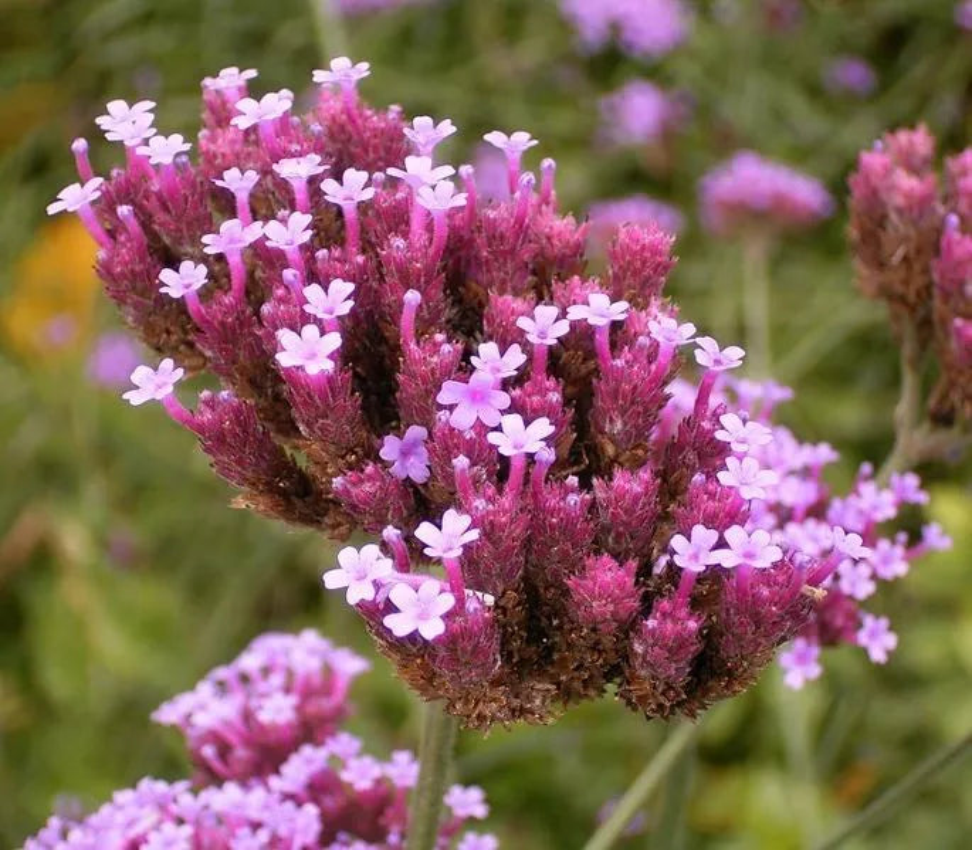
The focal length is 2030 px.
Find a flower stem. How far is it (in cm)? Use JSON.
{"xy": [757, 302], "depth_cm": 60.4}
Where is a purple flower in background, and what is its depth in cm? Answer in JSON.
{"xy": [761, 196], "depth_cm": 60.6}
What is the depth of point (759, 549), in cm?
29.9
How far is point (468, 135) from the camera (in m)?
0.767
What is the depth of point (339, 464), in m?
0.309
